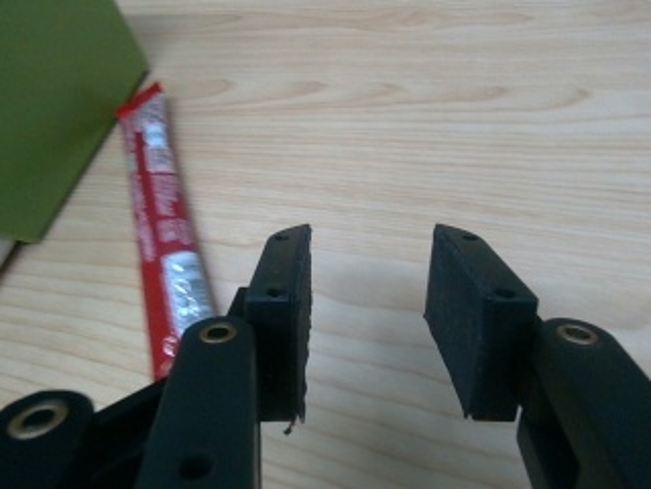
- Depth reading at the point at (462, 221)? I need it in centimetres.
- 16.2 centimeters
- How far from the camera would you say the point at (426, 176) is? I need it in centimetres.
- 17.7 centimeters
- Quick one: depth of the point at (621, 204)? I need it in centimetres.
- 15.6 centimeters
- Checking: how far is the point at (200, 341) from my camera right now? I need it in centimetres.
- 6.8 centimeters
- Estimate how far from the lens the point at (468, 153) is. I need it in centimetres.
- 18.0 centimeters
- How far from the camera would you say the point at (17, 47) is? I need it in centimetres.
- 16.9 centimeters
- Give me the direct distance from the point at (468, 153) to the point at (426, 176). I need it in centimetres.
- 2.1 centimeters
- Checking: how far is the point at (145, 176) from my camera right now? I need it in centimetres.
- 18.3 centimeters
